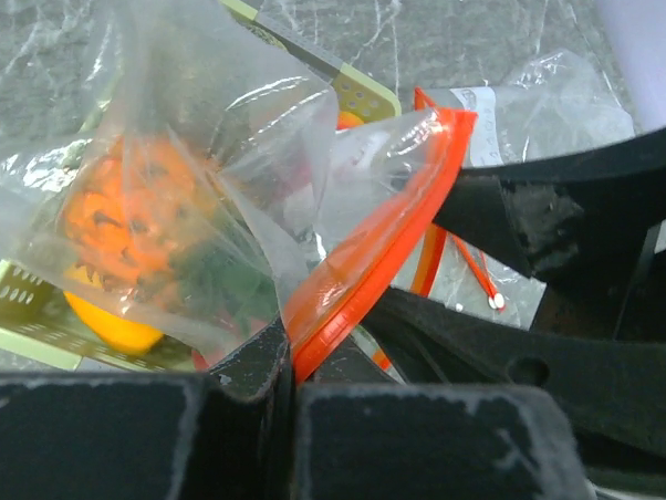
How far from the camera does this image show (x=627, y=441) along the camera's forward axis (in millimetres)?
82

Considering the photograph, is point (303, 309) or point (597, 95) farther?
point (597, 95)

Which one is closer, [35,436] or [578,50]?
[35,436]

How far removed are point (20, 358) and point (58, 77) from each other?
22.9 centimetres

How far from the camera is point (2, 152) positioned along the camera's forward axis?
13.09 inches

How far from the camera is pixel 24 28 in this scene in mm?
354

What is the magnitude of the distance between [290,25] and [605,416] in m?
0.462

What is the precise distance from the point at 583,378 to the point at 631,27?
0.797 m

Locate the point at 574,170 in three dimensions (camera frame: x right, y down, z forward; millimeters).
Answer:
(77, -25, 138)

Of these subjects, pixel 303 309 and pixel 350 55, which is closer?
pixel 303 309

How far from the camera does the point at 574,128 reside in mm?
571

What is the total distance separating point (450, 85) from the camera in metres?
0.519

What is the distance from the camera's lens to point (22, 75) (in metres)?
0.347

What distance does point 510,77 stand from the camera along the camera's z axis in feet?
1.836

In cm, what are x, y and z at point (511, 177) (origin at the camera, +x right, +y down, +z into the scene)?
(6.1, -2.5, 14.9)

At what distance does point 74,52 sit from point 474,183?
0.374m

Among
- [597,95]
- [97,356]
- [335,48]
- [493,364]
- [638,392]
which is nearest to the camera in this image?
[638,392]

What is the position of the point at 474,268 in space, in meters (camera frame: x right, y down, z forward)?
(0.155, 0.020, 0.480)

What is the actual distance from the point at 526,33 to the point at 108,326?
618mm

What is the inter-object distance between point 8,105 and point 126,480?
0.418 m

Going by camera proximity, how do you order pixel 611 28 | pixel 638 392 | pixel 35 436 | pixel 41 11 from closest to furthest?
pixel 35 436, pixel 638 392, pixel 41 11, pixel 611 28

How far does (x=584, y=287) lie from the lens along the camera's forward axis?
0.508ft

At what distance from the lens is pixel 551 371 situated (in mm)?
98
